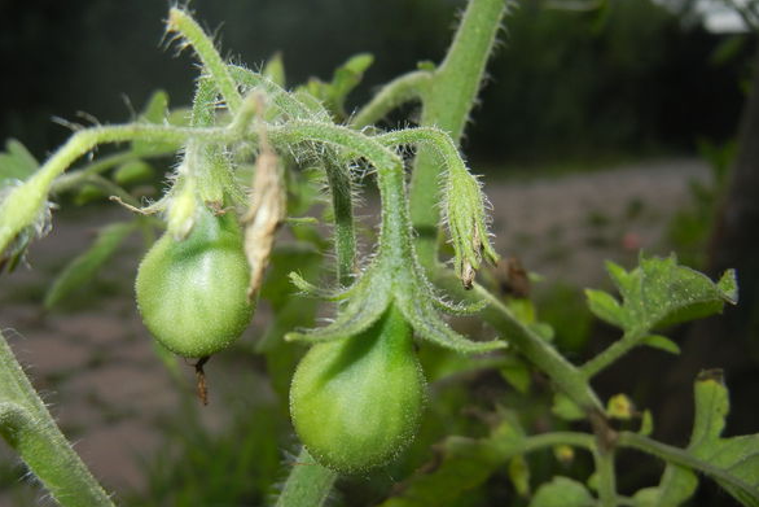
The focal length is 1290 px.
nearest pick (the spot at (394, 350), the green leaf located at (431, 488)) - the spot at (394, 350)
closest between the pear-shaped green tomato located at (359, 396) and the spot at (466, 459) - the pear-shaped green tomato located at (359, 396)
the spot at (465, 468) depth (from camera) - 24.1 centimetres
